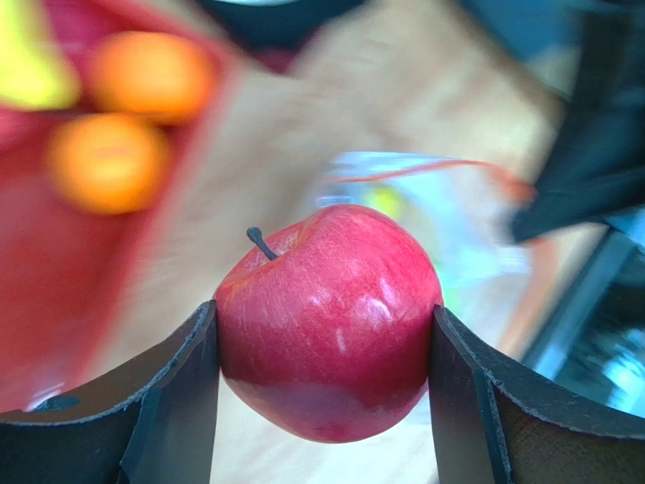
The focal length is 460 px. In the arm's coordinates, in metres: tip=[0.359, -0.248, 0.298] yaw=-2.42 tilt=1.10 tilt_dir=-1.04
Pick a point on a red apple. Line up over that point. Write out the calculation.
Red apple: pixel (330, 319)
Where the gripper would land: (329, 318)
Offset right in the picture: about -0.010 m
Offset up in the picture: about -0.002 m
Picture right, in the arm's axes = (cos(yaw), sin(yaw)) = (cos(-2.42), sin(-2.42)) = (-0.751, -0.661)
Picture up, in the arm's axes = (-sin(yaw), cos(yaw)) = (0.661, -0.751)
Move = offset right * picture right + offset up * picture up = -0.010 * (-0.751, -0.661) + (-0.002) * (0.661, -0.751) = (0.006, 0.008) m
New position = tip + move = (0.359, -0.248) + (0.006, 0.008) = (0.365, -0.240) m
Length of the move = sqrt(0.006^2 + 0.008^2) = 0.010 m
Already lined up (within 0.02 m)? 0.010 < 0.02, so yes
